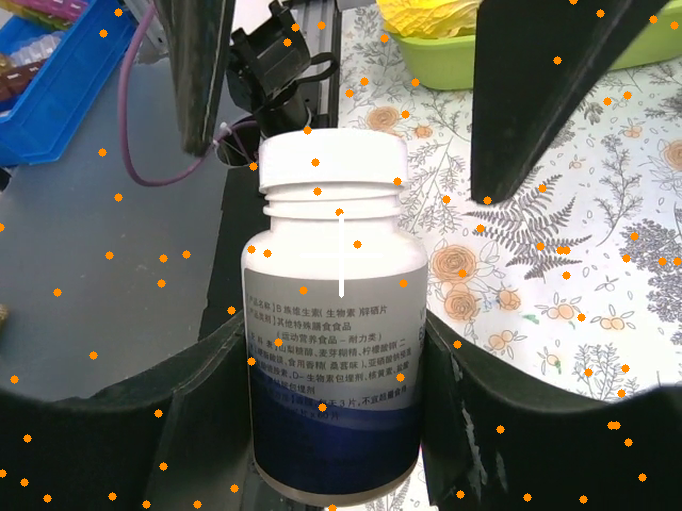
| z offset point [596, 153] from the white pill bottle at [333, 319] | 0.31 metres |
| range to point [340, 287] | 0.09 metres |
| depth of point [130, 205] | 0.53 metres |
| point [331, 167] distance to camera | 0.09 metres |
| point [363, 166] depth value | 0.09 metres |
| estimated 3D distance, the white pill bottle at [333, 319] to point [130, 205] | 0.52 metres |
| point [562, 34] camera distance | 0.11 metres |
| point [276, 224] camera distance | 0.10 metres |
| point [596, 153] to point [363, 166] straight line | 0.40 metres |
